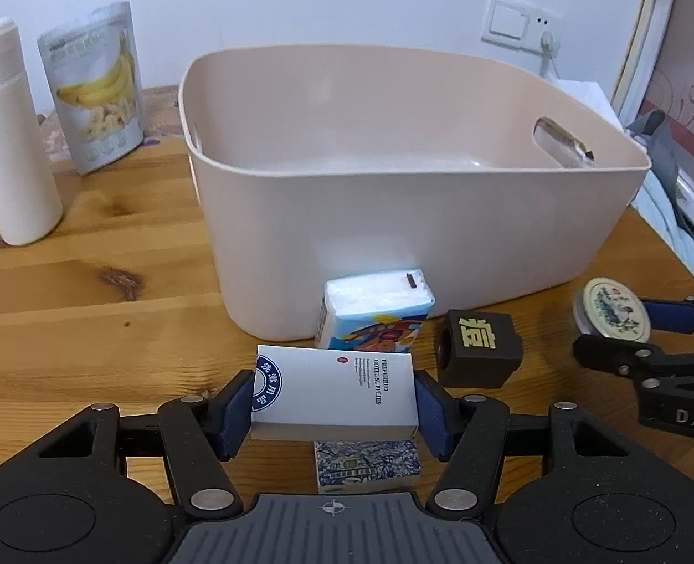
Operator: Which has the larger distance to the camera, the spot at pixel 350,511 or the patterned box at 365,462?
Robot: The patterned box at 365,462.
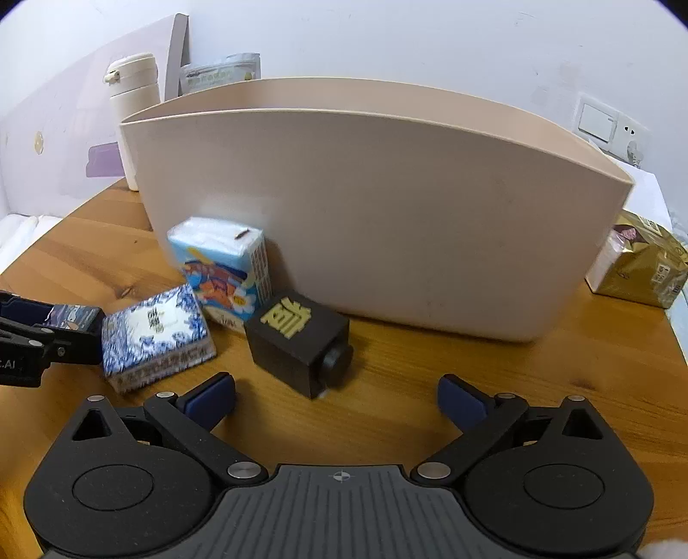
Operator: Which has the larger distance to the camera, the spot at pixel 321,503 or the bin at 379,207?
Robot: The bin at 379,207.
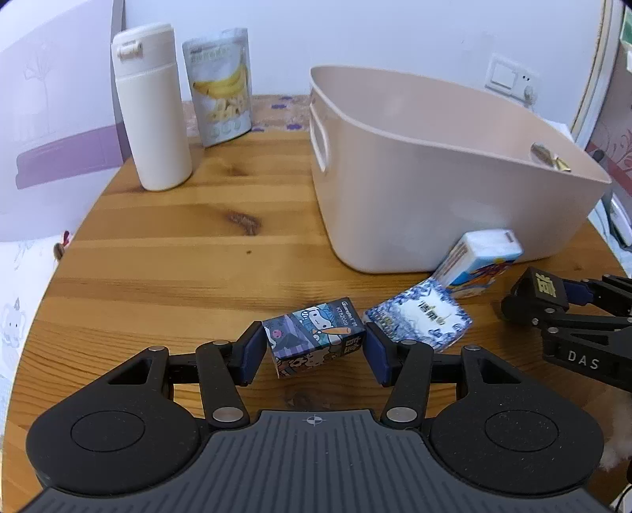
Operator: Which has the larger distance to the camera, the small cartoon-printed box at 314,340 or the round wooden table at 178,253?
Robot: The round wooden table.
